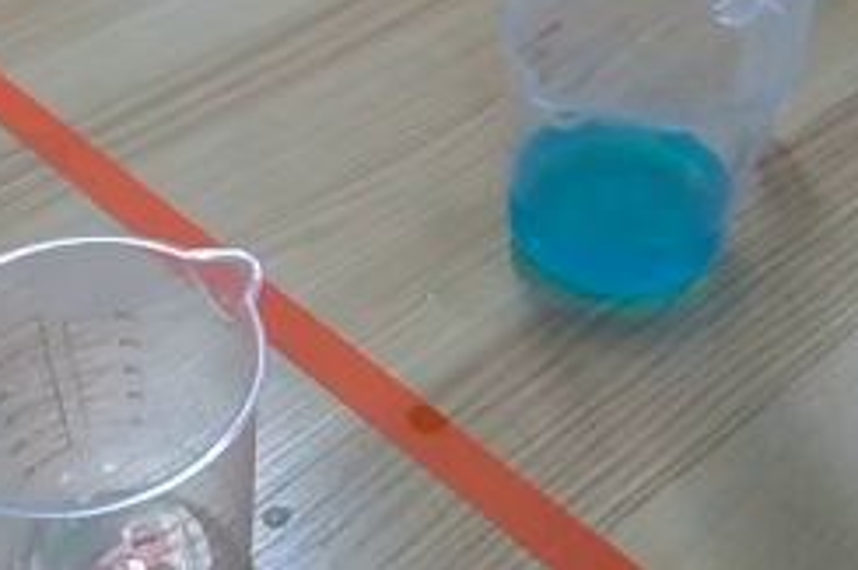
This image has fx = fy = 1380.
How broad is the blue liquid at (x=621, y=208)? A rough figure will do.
That'd be about 0.07 metres.
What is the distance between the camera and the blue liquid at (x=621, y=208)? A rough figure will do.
About 0.44 metres from the camera.
